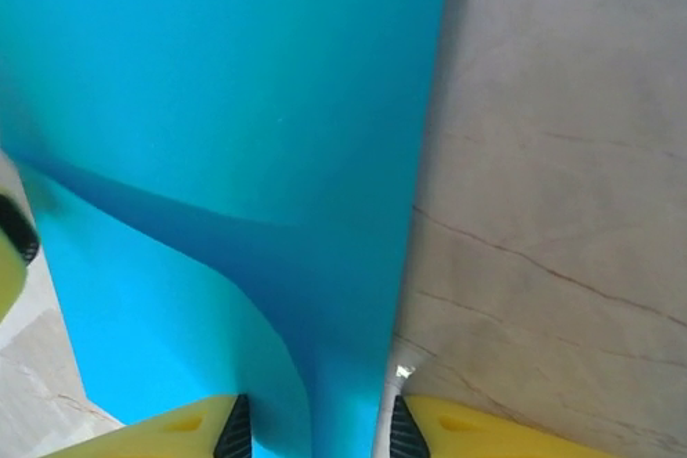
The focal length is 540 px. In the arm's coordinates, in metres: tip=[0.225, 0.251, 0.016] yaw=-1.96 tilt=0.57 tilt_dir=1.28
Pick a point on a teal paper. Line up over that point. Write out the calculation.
Teal paper: pixel (209, 51)
Where the gripper would land: (340, 395)
Gap right in the image: about -0.021 m
Gap up in the image: about 0.059 m
Image right, in the arm's axes = (cos(yaw), sin(yaw)) = (cos(-1.96), sin(-1.96)) = (-0.379, -0.925)
Image up, in the arm's axes = (-sin(yaw), cos(yaw)) = (0.925, -0.379)
Move = gap right * image right + gap up * image up = -0.021 * (-0.379, -0.925) + 0.059 * (0.925, -0.379) = (0.063, -0.003) m
Target = tip + move = (0.225, 0.251) + (0.063, -0.003) = (0.288, 0.248) m
Length of the move = sqrt(0.063^2 + (-0.003)^2) = 0.063 m
Lined up to begin with (within 0.02 m)? 0.063 >= 0.02, so no
